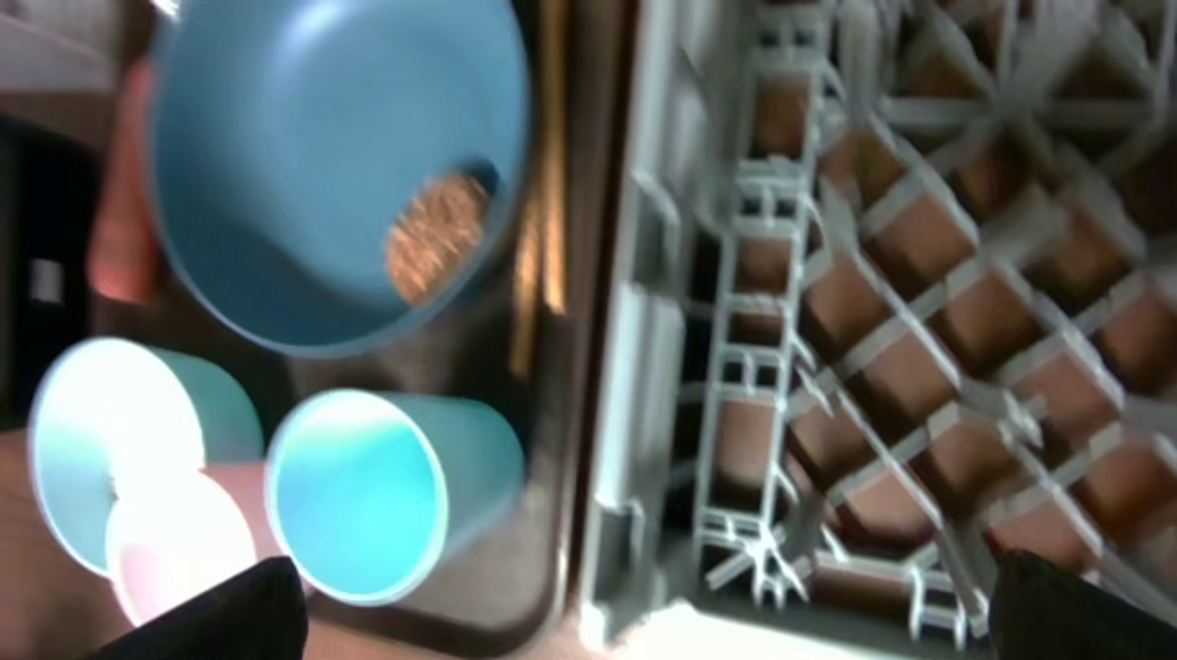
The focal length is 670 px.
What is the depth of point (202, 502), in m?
0.268
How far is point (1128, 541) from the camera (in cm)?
23.6
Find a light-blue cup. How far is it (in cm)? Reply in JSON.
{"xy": [396, 482], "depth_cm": 30.1}
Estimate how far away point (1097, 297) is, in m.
0.238
